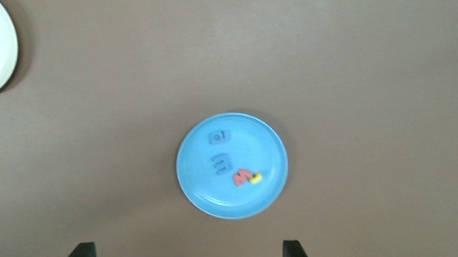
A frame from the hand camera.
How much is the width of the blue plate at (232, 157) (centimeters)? Around 19.9 centimeters, I'd say.
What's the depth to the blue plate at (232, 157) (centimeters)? 58.4 centimeters or so.
